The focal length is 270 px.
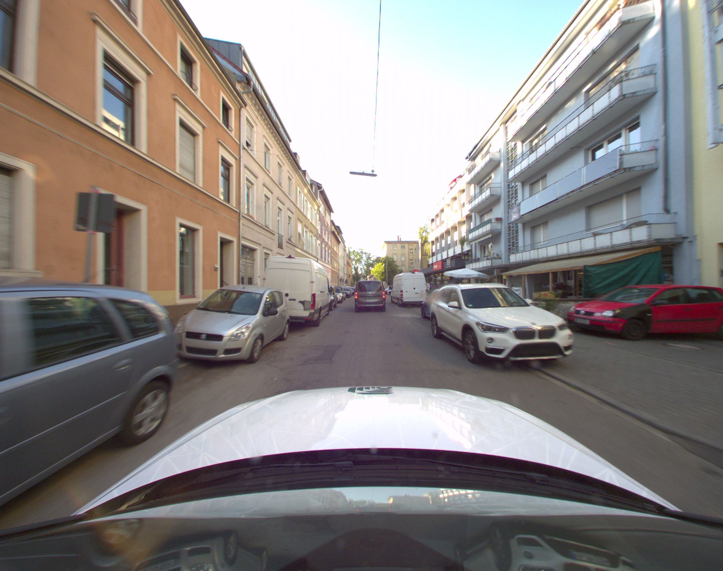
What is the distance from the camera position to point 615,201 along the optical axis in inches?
466

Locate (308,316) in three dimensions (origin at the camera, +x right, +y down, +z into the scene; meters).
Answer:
(-2.05, 1.14, 9.46)

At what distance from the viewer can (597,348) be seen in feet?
20.0

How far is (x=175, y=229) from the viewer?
28.4 feet

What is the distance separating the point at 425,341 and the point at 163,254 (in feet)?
26.9

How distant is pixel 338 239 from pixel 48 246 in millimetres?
49339

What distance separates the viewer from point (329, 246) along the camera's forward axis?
145 feet

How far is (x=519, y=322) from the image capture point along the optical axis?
4.94 m

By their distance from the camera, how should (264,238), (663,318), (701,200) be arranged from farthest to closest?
(264,238) > (701,200) > (663,318)

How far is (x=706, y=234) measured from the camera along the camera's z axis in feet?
27.9

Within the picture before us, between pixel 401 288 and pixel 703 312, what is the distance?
14.0 meters

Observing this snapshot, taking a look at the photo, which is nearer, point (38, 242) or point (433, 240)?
point (38, 242)

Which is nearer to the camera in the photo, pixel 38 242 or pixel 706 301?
pixel 38 242

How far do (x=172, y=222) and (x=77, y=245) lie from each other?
9.93ft

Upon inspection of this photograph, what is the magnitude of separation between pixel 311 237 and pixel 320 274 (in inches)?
785

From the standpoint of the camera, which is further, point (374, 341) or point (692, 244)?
point (692, 244)

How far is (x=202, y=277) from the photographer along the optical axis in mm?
10116

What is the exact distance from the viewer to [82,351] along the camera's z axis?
215 cm

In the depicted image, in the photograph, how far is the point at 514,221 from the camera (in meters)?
18.0

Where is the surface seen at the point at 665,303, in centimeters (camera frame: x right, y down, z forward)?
(791, 51, 716)

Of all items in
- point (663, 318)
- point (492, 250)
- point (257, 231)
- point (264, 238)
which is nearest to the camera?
point (663, 318)

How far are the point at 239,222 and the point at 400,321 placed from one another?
889 centimetres

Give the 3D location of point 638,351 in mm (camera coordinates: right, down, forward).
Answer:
(5639, 1396, 5611)
